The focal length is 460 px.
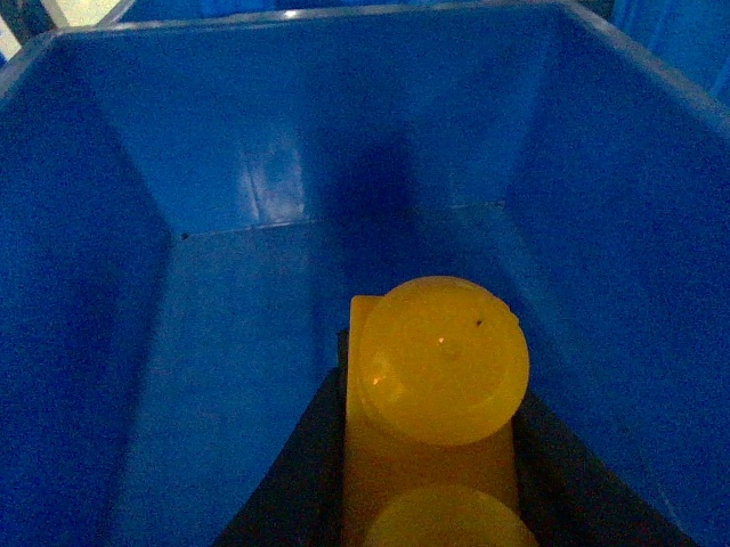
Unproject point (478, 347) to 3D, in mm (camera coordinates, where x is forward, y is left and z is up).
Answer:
(72, -16, -10)

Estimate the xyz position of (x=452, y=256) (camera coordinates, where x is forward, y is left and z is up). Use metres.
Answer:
(0.382, -0.065, 0.020)

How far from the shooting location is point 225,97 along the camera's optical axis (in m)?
0.333

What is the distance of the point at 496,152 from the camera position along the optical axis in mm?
388

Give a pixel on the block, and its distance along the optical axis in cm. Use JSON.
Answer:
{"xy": [439, 377], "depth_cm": 7.0}

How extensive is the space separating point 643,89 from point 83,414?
0.355 m

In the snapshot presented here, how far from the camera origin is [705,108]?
21.0cm

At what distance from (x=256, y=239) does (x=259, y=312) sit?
3.24 inches

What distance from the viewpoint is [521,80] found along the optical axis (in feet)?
1.129

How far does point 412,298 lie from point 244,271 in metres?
0.329

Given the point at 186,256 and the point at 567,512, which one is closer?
the point at 567,512

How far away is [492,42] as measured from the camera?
329 mm

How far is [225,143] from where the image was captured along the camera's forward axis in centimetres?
35.7

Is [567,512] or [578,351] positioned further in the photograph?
[578,351]

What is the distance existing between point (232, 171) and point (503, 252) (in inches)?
9.20

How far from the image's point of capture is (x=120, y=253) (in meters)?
0.324

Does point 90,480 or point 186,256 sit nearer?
point 90,480

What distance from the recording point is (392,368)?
2.82 inches

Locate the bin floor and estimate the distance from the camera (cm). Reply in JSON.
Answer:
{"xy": [264, 343], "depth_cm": 33.6}
